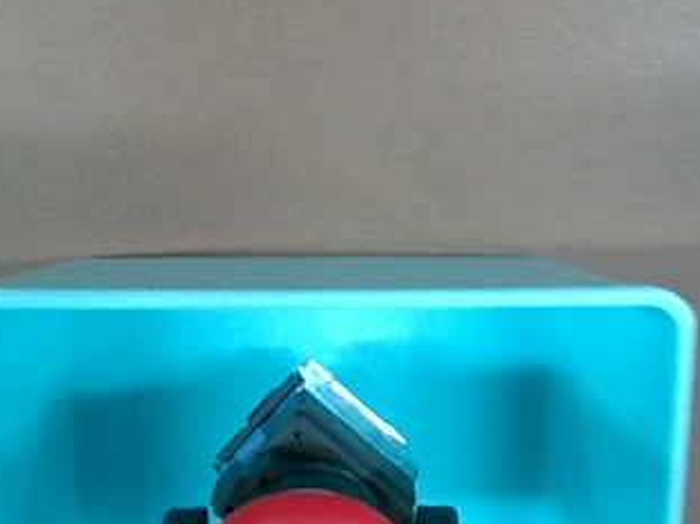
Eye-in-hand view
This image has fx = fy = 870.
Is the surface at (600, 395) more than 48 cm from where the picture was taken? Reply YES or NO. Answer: NO
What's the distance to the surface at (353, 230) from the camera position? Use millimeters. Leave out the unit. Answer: 221
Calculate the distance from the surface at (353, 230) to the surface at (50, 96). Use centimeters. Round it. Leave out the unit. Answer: 8
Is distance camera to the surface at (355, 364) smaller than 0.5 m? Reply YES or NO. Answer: YES
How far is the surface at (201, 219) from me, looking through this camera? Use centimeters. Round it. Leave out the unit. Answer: 22
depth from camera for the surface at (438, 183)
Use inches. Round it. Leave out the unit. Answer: 9
